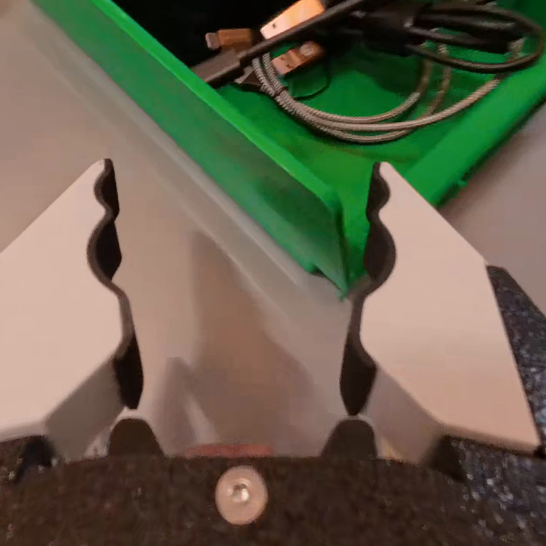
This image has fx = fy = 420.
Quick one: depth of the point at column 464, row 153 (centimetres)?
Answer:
16.3
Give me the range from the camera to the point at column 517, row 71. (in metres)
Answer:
0.175
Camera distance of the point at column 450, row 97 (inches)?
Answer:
9.0
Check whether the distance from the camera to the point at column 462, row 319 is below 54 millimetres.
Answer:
Nope
